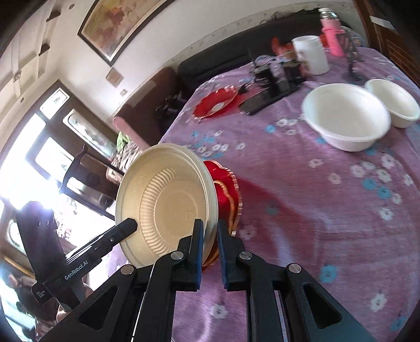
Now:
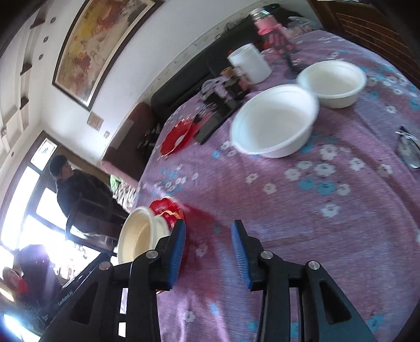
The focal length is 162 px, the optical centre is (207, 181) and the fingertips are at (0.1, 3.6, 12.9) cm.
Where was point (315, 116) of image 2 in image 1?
[388, 126]
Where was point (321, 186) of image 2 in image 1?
[381, 190]
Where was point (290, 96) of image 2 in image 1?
[361, 99]
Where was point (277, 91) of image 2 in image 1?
[349, 88]
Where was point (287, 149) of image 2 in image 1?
[357, 145]
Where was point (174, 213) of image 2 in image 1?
[219, 183]
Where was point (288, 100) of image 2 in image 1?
[358, 101]
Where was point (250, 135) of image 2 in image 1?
[319, 119]
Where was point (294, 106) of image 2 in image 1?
[365, 109]
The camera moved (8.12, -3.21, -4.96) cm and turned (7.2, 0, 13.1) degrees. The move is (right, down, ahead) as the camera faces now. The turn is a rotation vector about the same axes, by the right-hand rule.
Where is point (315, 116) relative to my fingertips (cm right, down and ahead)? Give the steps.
Match in image 1: (388, 126)
Lens distortion: too large to triangulate
Estimated depth ≈ 15.4 cm
Right of the camera ≈ 13.3 cm
Down from the camera ≈ -8.0 cm
Offset = (right, down, depth) − fingertips = (13.3, -8.0, 15.4) − (0.1, 3.6, 12.9) = (13.2, -11.6, 2.5) cm
Is that point where the fingertips would close? no
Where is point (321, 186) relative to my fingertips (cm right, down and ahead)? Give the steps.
Match in image 1: (381, 190)
Lens distortion: too large to triangulate
Estimated depth ≈ 16.4 cm
Right of the camera ≈ 14.2 cm
Down from the camera ≈ 0.6 cm
Offset = (right, down, depth) − fingertips = (14.2, 0.6, 16.4) − (0.1, 3.6, 12.9) = (14.1, -3.0, 3.5) cm
Is that point where the fingertips would close? no
